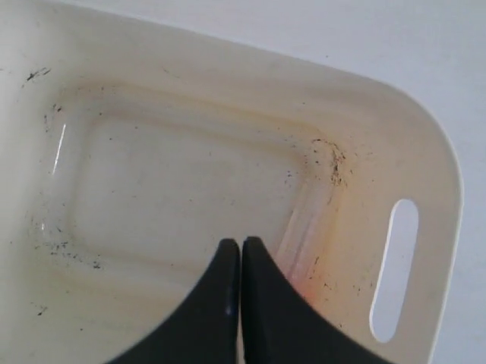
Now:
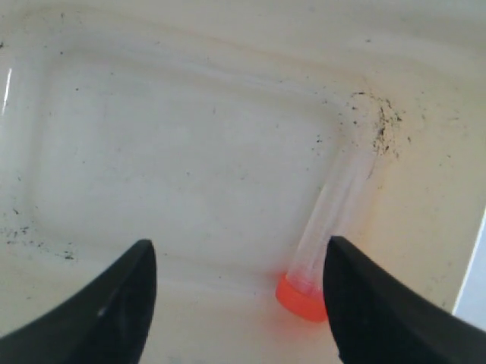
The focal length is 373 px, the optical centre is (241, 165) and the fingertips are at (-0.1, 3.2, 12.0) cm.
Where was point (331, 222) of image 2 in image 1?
[301, 237]
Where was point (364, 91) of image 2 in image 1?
[320, 138]
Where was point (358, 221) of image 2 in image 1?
[321, 235]
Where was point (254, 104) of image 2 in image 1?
[240, 148]
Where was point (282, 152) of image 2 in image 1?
[261, 184]
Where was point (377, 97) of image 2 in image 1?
[328, 142]
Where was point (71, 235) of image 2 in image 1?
[100, 249]
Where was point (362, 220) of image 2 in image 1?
[324, 235]
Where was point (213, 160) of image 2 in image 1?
[210, 190]
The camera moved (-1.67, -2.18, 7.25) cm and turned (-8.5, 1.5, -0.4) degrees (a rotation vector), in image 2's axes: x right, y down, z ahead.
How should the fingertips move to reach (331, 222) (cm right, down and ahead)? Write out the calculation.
Same point in image 1: (301, 237)
Lens distortion: small
Corrected for the turn = (301, 237) rotated by (8.5, -1.5, 0.4) degrees = (290, 181)
Disparity in x = 290 − 331 = -41 px
Pixels from centre = 290 − 241 = 49 px
Depth = (focal length × move right − pixels from centre × move ahead) ÷ disparity = (373 × (-1.67) − 49 × 7.25) ÷ (-41) = (-622.91 − 355.25) ÷ (-41) = -978.16 ÷ (-41) = 23.9 cm
Right of the camera = (x − centre x) × depth ÷ focal length = (331 − 241) × 23.9 ÷ 373 = 5.8 cm
Down from the camera = (y − centre y) × depth ÷ focal length = (222 − 165) × 23.9 ÷ 373 = 3.7 cm
From the fingertips = (right, down, depth) − fingertips = (5.8, 3.7, 23.9) − (-0.1, 3.2, 12.0) = (5.9, 0.5, 11.9) cm
Is that point where the fingertips would close? no
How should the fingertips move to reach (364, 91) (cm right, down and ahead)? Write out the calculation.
Same point in image 1: (320, 138)
Lens distortion: small
Corrected for the turn = (320, 138) rotated by (8.5, -1.5, 0.4) degrees = (312, 82)
Disparity in x = 312 − 364 = -52 px
Pixels from centre = 312 − 241 = 71 px
Depth = (focal length × move right − pixels from centre × move ahead) ÷ disparity = (373 × (-1.67) − 71 × 7.25) ÷ (-52) = (-622.91 − 514.75) ÷ (-52) = -1137.66 ÷ (-52) = 21.9 cm
Right of the camera = (x − centre x) × depth ÷ focal length = (364 − 241) × 21.9 ÷ 373 = 7.2 cm
Down from the camera = (y − centre y) × depth ÷ focal length = (91 − 165) × 21.9 ÷ 373 = -4.3 cm
From the fingertips = (right, down, depth) − fingertips = (7.2, -4.3, 21.9) − (-0.1, 3.2, 12.0) = (7.3, -7.5, 9.9) cm
Is that point where the fingertips would close? no
